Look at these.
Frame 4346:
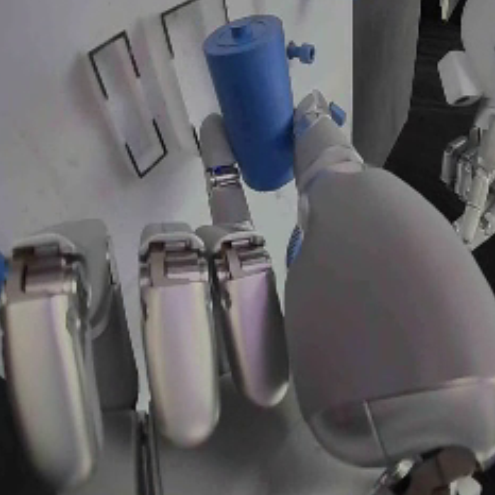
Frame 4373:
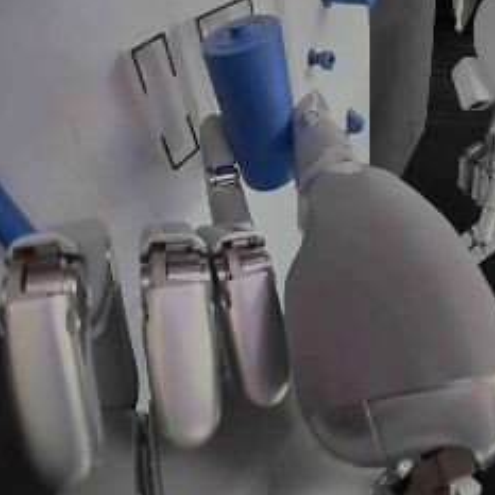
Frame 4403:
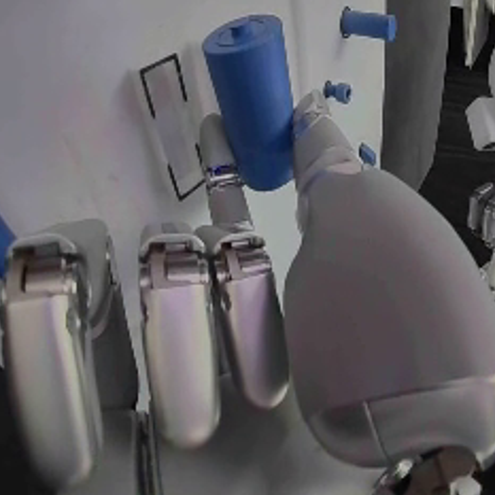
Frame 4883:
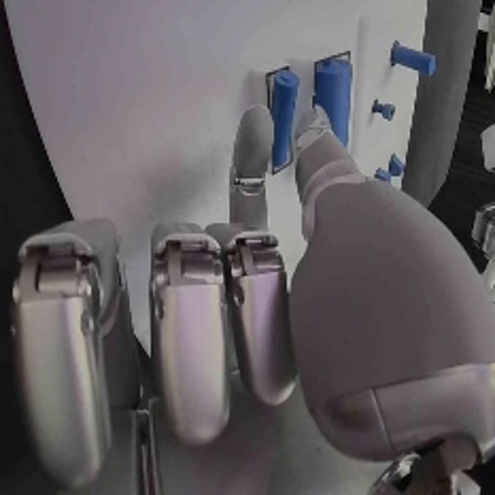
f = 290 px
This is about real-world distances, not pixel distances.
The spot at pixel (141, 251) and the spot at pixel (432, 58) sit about 27.1 cm from each other.
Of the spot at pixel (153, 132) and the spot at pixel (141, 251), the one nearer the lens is the spot at pixel (153, 132).
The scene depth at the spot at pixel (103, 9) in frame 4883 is 9.8 cm.
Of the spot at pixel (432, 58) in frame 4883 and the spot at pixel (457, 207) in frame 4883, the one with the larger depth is the spot at pixel (457, 207) in frame 4883.
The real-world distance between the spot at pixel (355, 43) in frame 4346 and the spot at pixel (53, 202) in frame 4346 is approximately 35.0 cm.
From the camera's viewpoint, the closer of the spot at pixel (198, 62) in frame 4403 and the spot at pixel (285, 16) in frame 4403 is the spot at pixel (198, 62) in frame 4403.
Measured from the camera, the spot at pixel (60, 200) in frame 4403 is 11.7 cm away.
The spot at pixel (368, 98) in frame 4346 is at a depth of 39.6 cm.
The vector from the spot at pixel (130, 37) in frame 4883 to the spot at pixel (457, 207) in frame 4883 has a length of 141.9 cm.
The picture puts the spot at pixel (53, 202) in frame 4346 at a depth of 12.4 cm.
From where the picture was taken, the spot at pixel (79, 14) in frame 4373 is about 10.2 cm away.
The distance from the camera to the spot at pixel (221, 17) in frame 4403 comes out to 13.7 cm.
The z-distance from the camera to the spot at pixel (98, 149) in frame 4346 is 13.3 cm.
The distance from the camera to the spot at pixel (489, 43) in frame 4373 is 20.5 cm.
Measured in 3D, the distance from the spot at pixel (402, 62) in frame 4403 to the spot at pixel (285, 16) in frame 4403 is 27.1 cm.
